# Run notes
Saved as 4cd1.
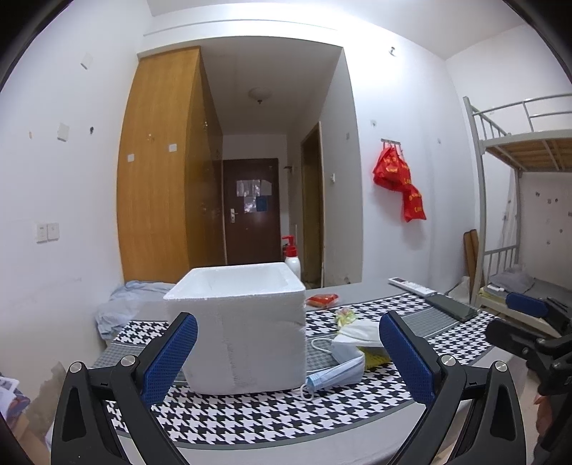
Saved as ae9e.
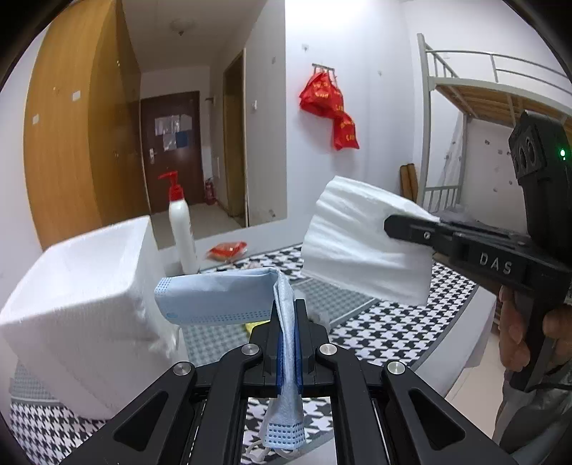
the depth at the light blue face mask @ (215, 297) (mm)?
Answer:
Close to 125 millimeters.
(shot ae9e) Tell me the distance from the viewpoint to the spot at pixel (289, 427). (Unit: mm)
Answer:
It's 71 millimeters away.
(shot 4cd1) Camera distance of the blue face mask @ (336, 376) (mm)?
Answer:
The depth is 265 millimeters.
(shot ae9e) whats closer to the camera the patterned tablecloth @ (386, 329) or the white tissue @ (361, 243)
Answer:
That would be the white tissue.
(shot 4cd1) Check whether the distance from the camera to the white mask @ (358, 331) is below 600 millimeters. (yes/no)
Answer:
Yes.
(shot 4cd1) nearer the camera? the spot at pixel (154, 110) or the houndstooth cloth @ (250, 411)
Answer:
The houndstooth cloth @ (250, 411) is nearer the lens.
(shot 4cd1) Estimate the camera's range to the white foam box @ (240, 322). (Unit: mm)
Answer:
Roughly 248 millimeters.
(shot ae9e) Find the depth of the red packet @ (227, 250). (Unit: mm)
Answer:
Roughly 448 millimeters.
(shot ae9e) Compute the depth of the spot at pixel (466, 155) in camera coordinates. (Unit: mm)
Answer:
Around 1481 millimeters.
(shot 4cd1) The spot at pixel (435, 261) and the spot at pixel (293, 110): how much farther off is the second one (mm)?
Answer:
by 1036 millimeters
